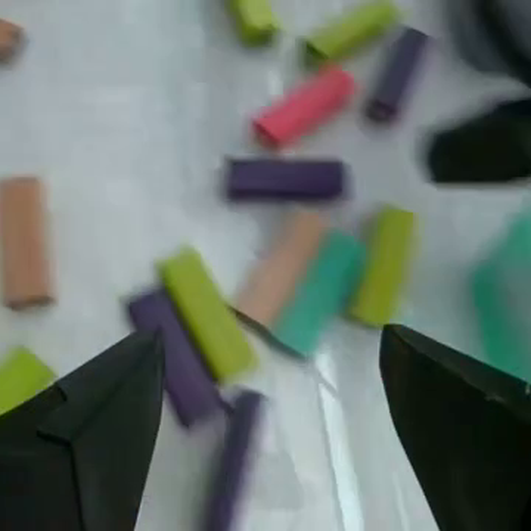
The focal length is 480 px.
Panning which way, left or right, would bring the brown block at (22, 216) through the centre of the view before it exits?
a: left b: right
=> a
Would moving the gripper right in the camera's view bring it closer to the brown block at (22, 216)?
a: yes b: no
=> b
